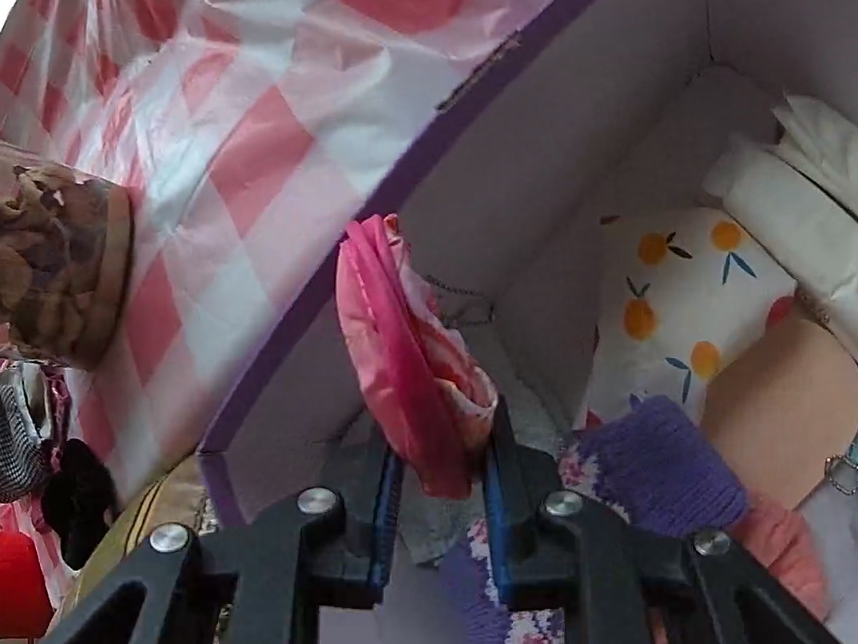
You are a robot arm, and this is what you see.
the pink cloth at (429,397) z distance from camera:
0.088 m
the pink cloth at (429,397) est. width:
0.022 m
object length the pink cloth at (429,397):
0.053 m
